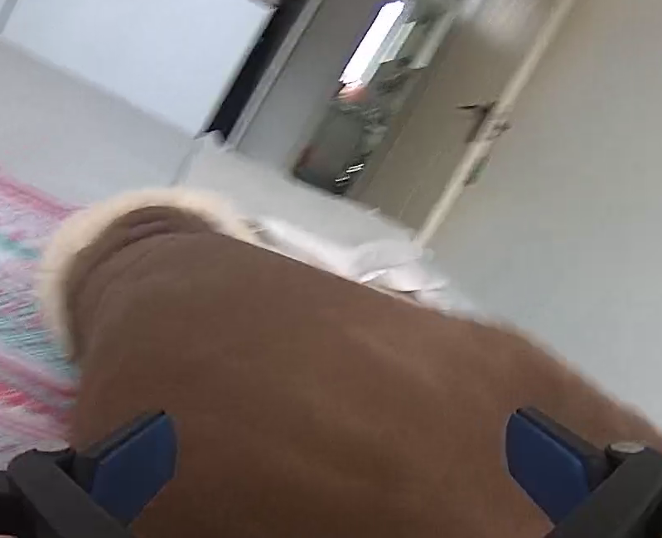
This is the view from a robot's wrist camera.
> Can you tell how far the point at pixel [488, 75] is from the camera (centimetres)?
240
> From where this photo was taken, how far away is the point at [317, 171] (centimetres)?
450
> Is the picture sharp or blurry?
Somewhat blurry
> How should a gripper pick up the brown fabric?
Pinch a fold or edge of the fabric gently and lift slowly so it doesn't slip or snag.
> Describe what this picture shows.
A tilted, blurry indoor view shows brown fabric with a fluffy cream edge between two blue gripper pads, with a colorful patterned textile on the left and a doorway behind.
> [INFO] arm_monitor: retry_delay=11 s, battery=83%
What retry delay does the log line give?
11 s
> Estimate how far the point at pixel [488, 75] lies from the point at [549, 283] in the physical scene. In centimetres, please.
99
